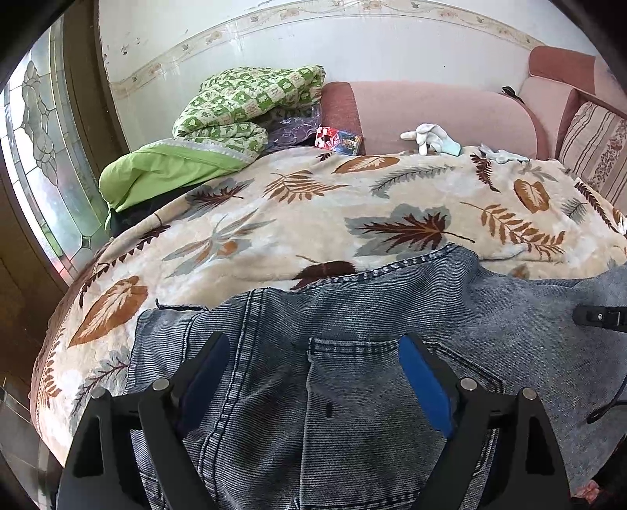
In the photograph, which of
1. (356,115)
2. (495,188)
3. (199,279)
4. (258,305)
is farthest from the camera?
(356,115)

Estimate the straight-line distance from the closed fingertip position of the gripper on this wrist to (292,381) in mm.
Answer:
33

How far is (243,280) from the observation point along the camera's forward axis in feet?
0.768

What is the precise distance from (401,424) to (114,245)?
0.508 meters

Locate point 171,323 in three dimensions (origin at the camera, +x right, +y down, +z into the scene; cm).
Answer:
(-10.1, 3.8, 14.8)

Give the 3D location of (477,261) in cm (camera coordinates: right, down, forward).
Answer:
(13.9, -0.7, 16.9)

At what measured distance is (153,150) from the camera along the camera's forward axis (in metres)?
0.390

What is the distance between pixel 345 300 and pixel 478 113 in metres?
0.735

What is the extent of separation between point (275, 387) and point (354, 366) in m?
0.050

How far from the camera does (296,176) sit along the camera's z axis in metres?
0.438

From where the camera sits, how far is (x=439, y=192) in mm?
340

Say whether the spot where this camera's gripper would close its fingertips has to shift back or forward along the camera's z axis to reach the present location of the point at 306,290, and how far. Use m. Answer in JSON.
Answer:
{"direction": "forward", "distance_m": 0.036}

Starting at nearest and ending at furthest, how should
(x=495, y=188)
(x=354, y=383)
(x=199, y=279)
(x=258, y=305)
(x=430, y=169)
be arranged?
1. (x=354, y=383)
2. (x=258, y=305)
3. (x=199, y=279)
4. (x=495, y=188)
5. (x=430, y=169)

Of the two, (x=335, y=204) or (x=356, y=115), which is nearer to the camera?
(x=335, y=204)

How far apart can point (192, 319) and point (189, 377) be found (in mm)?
83

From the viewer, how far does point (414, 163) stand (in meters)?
0.454

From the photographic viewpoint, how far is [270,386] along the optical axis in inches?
4.88

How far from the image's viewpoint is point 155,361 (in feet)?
0.438

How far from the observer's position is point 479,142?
0.495 m

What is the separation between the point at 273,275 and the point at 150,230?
1.068 feet

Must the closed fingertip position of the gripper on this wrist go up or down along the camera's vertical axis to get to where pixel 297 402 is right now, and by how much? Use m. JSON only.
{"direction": "down", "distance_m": 0.037}

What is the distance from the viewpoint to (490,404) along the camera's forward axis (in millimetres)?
54

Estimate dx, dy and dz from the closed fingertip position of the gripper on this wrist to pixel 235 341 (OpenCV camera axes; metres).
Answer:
(-0.047, 0.009, 0.007)

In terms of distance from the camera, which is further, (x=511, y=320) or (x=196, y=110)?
(x=196, y=110)

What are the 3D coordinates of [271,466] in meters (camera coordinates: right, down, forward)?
(-0.019, 0.089, 0.081)

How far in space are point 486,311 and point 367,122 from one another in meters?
0.556

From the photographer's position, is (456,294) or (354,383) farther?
(456,294)
